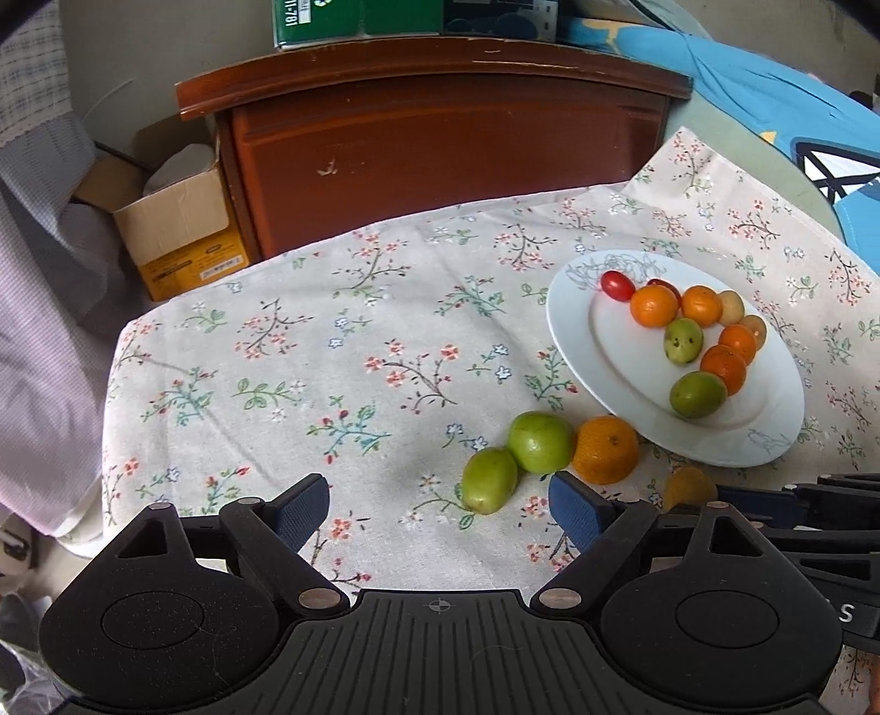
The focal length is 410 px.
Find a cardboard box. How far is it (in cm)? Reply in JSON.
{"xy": [181, 237], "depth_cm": 35.3}
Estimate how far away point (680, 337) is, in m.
0.225
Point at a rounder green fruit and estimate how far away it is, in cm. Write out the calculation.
Pixel: (542, 440)
Edge pixels: (508, 436), (573, 449)
Size in the image = sqrt((573 - 508)^2 + (449 - 436)^2) = 66 px
True size: about 3.1 cm
Depth = focal length * true size / size in the image = 410 * 3.1 / 66 = 19.3 cm
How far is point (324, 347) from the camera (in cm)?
25.1
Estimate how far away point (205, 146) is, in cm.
43.6
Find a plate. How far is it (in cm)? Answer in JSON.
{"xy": [619, 358], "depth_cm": 23.8}
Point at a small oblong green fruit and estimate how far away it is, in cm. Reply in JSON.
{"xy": [698, 393], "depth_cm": 19.4}
